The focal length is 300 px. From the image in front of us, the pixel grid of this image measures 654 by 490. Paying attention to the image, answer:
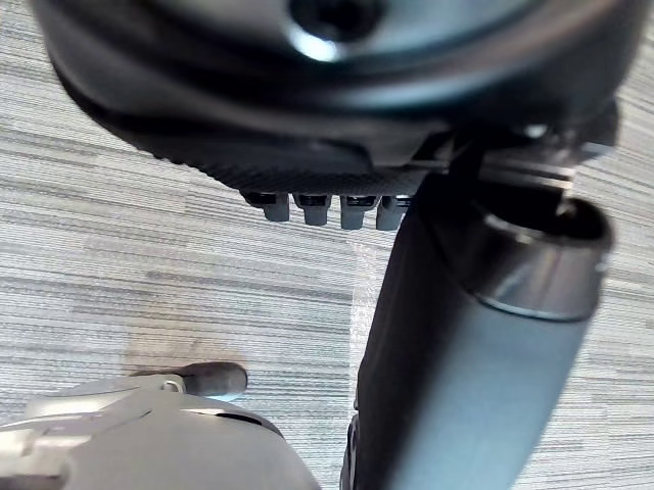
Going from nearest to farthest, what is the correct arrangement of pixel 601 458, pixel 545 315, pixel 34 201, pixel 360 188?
1. pixel 545 315
2. pixel 360 188
3. pixel 34 201
4. pixel 601 458

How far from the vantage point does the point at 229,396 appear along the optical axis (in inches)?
18.91

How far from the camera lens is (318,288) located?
1.820 ft

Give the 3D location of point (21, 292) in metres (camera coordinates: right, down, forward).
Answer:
(-0.471, 0.047, 0.447)

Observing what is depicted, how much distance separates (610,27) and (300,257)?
53.0cm

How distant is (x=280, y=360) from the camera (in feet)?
1.715

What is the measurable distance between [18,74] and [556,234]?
76.6 centimetres

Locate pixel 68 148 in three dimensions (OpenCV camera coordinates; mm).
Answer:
(-431, -180, 483)

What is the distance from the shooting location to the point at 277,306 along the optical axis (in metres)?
0.532

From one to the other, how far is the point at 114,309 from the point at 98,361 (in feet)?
0.263

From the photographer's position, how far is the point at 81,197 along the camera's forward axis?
0.479 metres

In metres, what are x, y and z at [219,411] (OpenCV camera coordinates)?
(-0.050, 0.063, 0.128)

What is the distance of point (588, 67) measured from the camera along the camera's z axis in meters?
0.036

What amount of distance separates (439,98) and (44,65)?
743mm

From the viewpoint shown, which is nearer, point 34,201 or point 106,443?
point 106,443

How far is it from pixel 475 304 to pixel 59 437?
102mm

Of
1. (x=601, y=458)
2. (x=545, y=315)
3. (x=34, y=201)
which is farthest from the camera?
(x=601, y=458)

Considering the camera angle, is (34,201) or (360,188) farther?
(34,201)

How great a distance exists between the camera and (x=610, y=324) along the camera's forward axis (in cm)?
73.7

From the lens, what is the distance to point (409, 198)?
2.85 inches

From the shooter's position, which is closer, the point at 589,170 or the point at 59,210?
the point at 59,210

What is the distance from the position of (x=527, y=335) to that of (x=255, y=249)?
527 mm

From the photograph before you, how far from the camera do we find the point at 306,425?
1.718 ft
